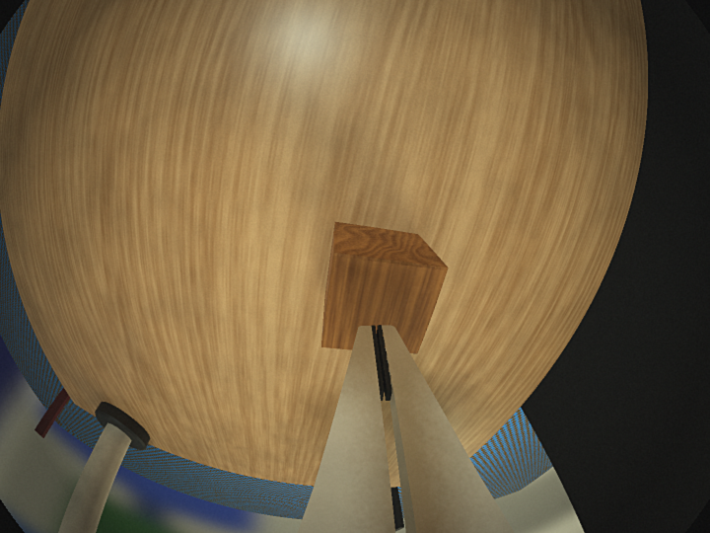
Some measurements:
Identify whichever of the cube at pixel <380, 284> and the surface at <607, 162> lies farther from the camera.
=> Probably the surface at <607, 162>.
Measure how much further back the surface at <613, 273> is relative to the surface at <397, 220>.
=> My estimate is 20.0 centimeters.
In this picture, how far from the camera is the surface at <426, 347>?
=> The surface at <426, 347> sits about 17.4 centimeters away.
I want to know how far the surface at <300, 231> is from the camera.
=> That's 13.5 centimeters.
I'd like the distance from the camera to the surface at <459, 151>.
=> 12.1 centimeters, roughly.
Estimate depth: the surface at <82, 179>.
=> The surface at <82, 179> sits about 10.5 centimeters away.
